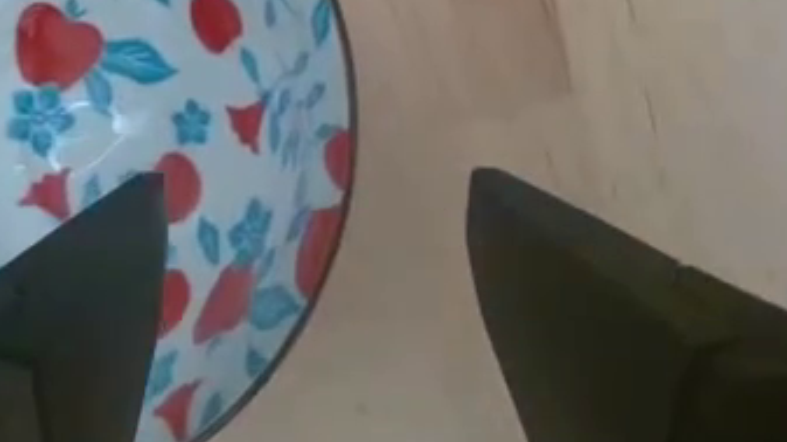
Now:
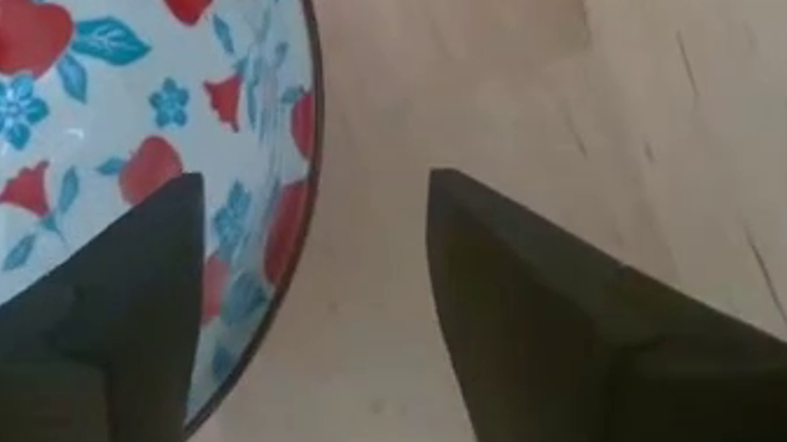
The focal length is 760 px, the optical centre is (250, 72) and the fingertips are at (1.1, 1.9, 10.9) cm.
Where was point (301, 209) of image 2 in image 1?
[333, 232]
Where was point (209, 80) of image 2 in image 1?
[231, 105]
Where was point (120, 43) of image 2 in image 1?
[146, 63]
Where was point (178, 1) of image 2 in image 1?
[207, 30]
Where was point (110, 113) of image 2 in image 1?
[133, 127]
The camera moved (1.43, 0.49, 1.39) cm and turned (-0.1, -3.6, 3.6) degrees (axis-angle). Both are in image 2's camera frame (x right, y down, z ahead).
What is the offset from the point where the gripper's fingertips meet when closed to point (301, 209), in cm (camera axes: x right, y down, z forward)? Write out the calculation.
Match in image 1: (333, 232)
Lens distortion: small
With the camera's turn undone = (333, 232) rotated by (0.1, 3.6, -3.6) degrees = (392, 225)
Disparity in x = 392 - 301 = 91 px
Pixels from centre = 392 - 250 = 142 px
Depth = (focal length * move right - pixels from centre * move ahead) / disparity = (760 * 1.43 - 142 * 1.39) / 91 = (1086.8 - 197.38) / 91 = 889.42 / 91 = 9.8 cm
Right of the camera = (x - centre x) * depth / focal length = (301 - 250) * 9.8 / 760 = 0.7 cm
Down from the camera = (y - centre y) * depth / focal length = (209 - 72) * 9.8 / 760 = 1.8 cm
From the fingertips = (right, down, depth) - fingertips = (0.7, 1.8, 9.8) - (1.1, 1.9, 10.9) = (-0.4, -0.1, -1.1) cm
Between the fingers? yes
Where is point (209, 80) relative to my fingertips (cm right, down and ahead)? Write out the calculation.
Match in image 1: (231, 105)
Lens distortion: small
With the camera's turn undone = (231, 105) rotated by (0.1, 3.6, -3.6) degrees = (281, 103)
Disparity in x = 281 - 209 = 72 px
Pixels from centre = 281 - 250 = 31 px
Depth = (focal length * move right - pixels from centre * move ahead) / disparity = (760 * 1.43 - 31 * 1.39) / 72 = (1086.8 - 43.09) / 72 = 1043.71 / 72 = 14.5 cm
Right of the camera = (x - centre x) * depth / focal length = (209 - 250) * 14.5 / 760 = -0.8 cm
Down from the camera = (y - centre y) * depth / focal length = (80 - 72) * 14.5 / 760 = 0.2 cm
From the fingertips = (right, down, depth) - fingertips = (-0.8, 0.2, 14.5) - (1.1, 1.9, 10.9) = (-1.9, -1.7, 3.6) cm
Between the fingers? no
